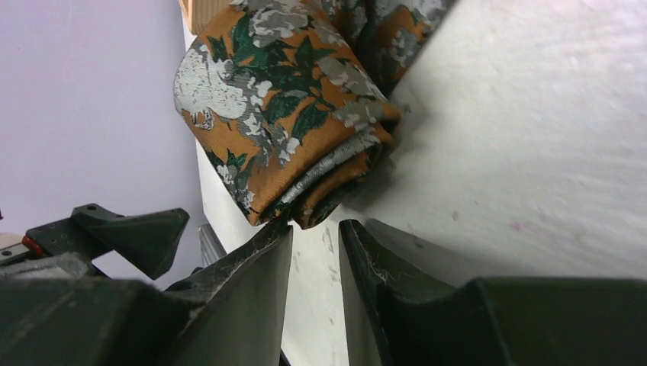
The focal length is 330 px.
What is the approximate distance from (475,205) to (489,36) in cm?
4.7

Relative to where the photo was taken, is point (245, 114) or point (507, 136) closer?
point (507, 136)

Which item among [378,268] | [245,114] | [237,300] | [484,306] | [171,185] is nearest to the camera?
[484,306]

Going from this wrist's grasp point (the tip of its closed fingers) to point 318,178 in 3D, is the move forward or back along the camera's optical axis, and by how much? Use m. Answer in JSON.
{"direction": "back", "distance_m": 0.040}

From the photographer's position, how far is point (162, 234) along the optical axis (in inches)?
11.08

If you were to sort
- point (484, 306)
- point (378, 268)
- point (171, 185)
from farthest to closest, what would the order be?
point (171, 185)
point (378, 268)
point (484, 306)

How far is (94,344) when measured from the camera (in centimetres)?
2.9

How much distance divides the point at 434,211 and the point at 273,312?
0.063 m

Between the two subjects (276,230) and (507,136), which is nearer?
(507,136)

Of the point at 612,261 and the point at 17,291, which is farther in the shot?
the point at 612,261

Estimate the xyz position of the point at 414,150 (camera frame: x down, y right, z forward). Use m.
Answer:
(-0.011, 0.033, 0.118)

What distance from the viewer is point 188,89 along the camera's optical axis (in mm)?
123

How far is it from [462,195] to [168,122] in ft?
1.964

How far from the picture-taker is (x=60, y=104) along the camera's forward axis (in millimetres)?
517

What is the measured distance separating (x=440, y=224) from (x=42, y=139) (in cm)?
63.6

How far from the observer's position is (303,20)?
11.0cm

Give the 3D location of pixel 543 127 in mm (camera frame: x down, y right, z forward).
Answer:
(-13, 54, 79)

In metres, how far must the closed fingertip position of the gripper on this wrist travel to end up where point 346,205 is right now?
0.023

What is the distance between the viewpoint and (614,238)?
70mm

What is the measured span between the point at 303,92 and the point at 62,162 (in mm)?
604

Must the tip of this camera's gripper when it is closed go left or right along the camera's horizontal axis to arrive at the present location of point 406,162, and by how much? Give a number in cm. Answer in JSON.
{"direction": "right", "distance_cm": 3.5}

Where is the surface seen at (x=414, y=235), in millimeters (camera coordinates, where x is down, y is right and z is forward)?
(20, 35, 125)

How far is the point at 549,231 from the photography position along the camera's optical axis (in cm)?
8.1

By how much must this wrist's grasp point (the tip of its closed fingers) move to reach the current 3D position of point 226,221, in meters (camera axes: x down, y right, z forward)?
(0.035, -0.127, 0.305)

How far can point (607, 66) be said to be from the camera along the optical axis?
2.63 inches

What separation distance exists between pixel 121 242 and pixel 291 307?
0.164 meters

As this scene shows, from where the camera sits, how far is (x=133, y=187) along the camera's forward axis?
23.50 inches
